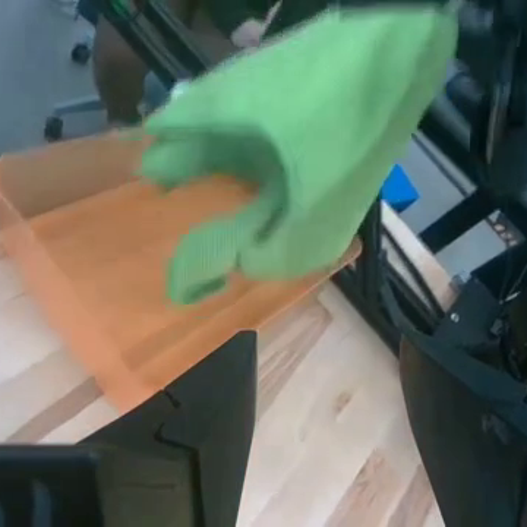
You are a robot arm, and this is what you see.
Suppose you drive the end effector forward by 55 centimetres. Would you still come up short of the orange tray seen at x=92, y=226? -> No
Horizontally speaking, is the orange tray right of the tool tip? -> No
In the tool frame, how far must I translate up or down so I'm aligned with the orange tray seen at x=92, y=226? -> Down 4.9 centimetres
